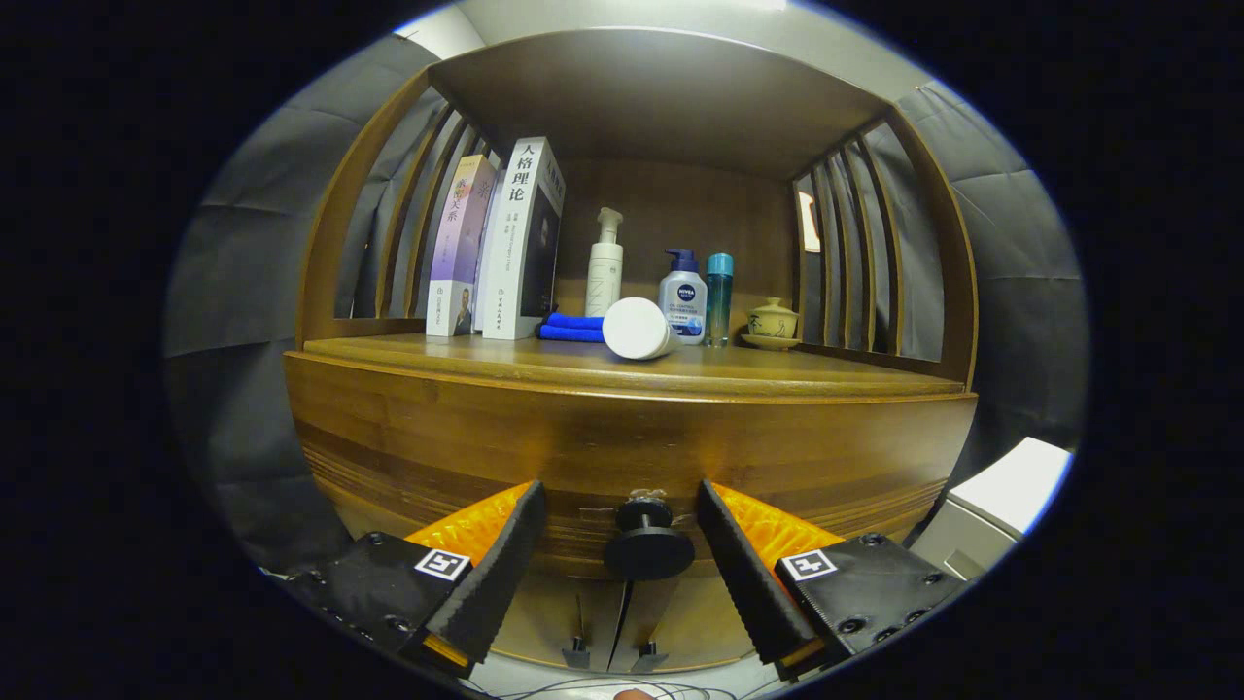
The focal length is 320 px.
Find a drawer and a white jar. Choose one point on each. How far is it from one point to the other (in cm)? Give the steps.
Drawer: at (622, 457), depth: about 13.7 cm
White jar: at (637, 329), depth: about 18.0 cm
Offset in the image plane: about 7.1 cm
Depth offset = 18.0 - 13.7 = 4.3 cm
Distance = sqrt(offset in the image plane^2 + depth offset^2) = sqrt(7.1^2 + 4.3^2) = 8.3 cm
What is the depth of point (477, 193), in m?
0.275
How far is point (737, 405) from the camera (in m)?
0.134
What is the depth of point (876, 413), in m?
0.138
